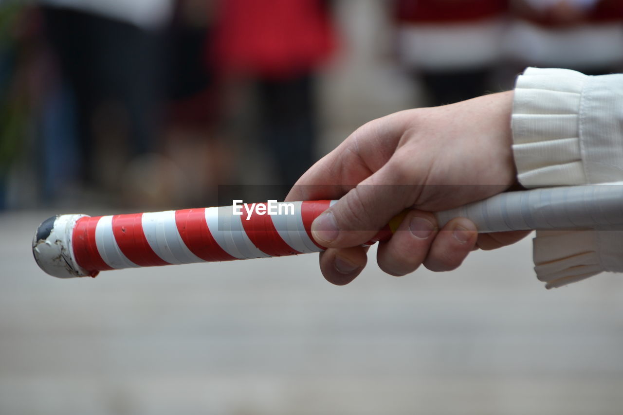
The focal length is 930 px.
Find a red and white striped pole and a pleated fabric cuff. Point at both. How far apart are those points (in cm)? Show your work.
Red and white striped pole: pixel (174, 238), depth ≈ 54.9 cm
Pleated fabric cuff: pixel (548, 128), depth ≈ 52.0 cm
Difference across the image ≈ 22.3 cm
Depth difference = 54.9 - 52.0 = 2.9 cm
Total distance = √(difference across the image² + depth difference²) = √(22.3² + 2.9²) = 22.5 cm
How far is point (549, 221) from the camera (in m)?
0.51
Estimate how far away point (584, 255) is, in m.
0.56
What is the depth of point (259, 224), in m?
0.54
